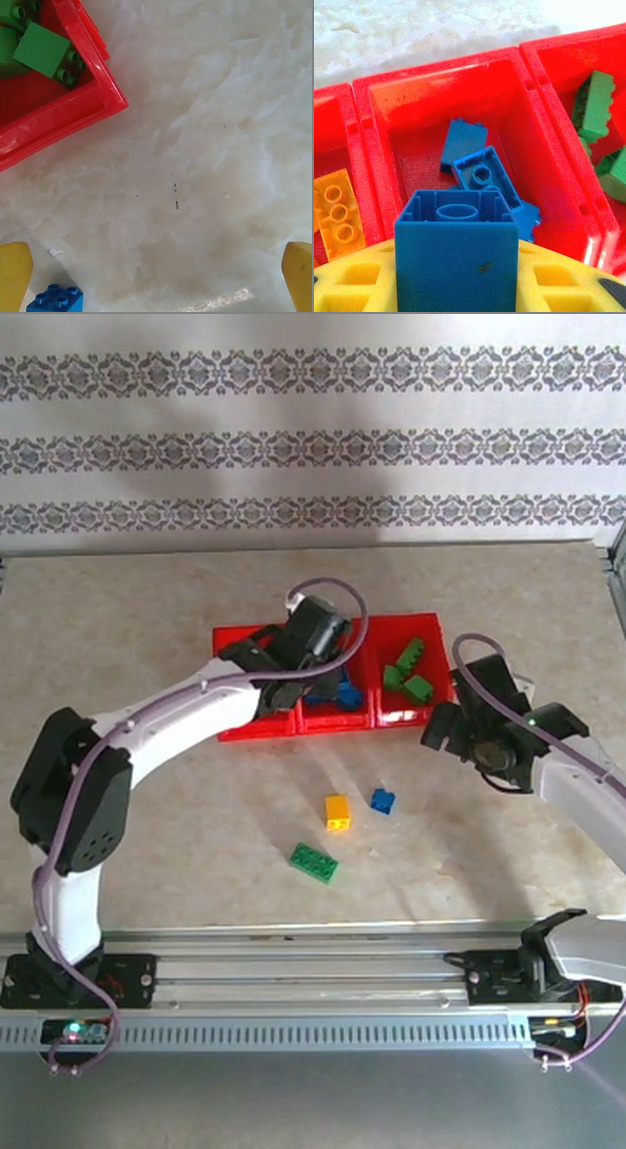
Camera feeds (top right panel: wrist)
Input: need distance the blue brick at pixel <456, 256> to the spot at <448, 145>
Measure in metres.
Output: 0.15 meters.
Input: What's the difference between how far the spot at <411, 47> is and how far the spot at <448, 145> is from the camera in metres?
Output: 0.07 meters.
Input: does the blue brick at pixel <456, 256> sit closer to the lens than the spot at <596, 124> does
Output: Yes.
